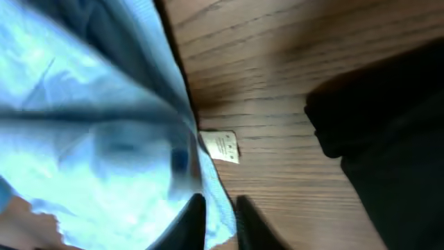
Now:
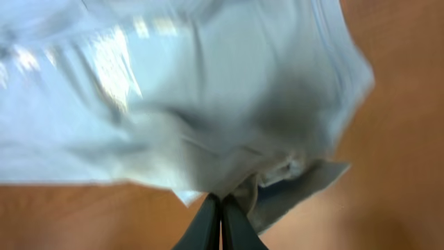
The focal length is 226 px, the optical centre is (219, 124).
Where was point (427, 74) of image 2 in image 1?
[302, 233]
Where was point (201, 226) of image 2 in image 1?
on the gripper
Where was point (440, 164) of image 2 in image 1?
out of view
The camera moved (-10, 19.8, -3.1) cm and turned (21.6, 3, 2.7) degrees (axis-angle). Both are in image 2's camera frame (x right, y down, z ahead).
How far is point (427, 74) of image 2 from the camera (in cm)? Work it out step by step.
Same point in image 1: (302, 233)
Lens distortion: small
Corrected for the turn = (302, 233) rotated by (-21.6, -3, -2.7) degrees = (322, 359)
Parallax in y = 359 − 74 = 285 px
Pixels from centre = 359 − 124 = 235 px
Depth = (focal length × move down − pixels from centre × move ahead) / parallax = (226 × 19.8 − 235 × (-3.1)) / 285 = (4474.8 − (-728.5)) / 285 = 5203.3 / 285 = 18.3 cm
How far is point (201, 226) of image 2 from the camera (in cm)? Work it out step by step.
Same point in image 1: it moves with the camera, so can't triangulate
Depth ≈ 6.5 cm
